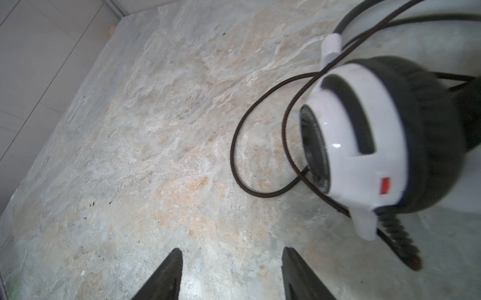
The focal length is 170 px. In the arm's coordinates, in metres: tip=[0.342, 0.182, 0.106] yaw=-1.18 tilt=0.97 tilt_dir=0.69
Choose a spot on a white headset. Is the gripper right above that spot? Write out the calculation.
White headset: at (365, 135)
Spot straight below the gripper: (265, 252)
Gap right in the picture ≈ 0.078 m
Gap up in the picture ≈ 0.052 m
Picture right, in the arm's axes = (cos(yaw), sin(yaw)) = (cos(-1.18), sin(-1.18)) = (0.381, -0.925)
Picture up, in the arm's axes = (-sin(yaw), cos(yaw)) = (0.925, 0.381)
Move = gap right * picture right + gap up * picture up = 0.078 * (0.381, -0.925) + 0.052 * (0.925, 0.381) = (0.078, -0.052) m
New position = tip + move = (0.342, 0.182) + (0.078, -0.052) = (0.420, 0.130) m
Length of the move = sqrt(0.078^2 + (-0.052)^2) = 0.094 m
Lined up (within 0.02 m)? 0.094 >= 0.02, so no
